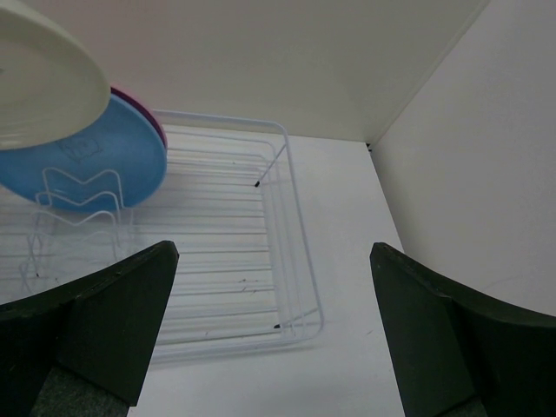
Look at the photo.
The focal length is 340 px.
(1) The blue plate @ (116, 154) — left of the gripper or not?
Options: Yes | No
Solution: Yes
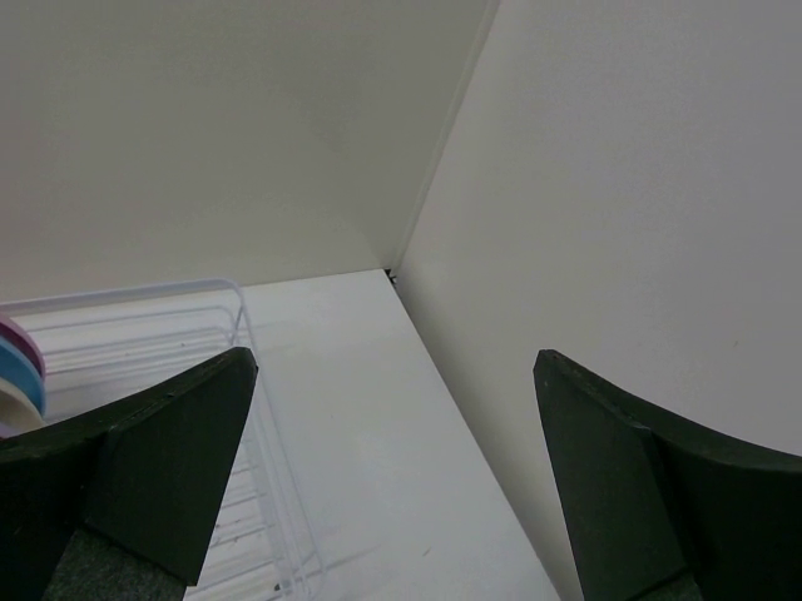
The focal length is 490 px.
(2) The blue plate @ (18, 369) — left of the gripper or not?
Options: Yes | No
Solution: Yes
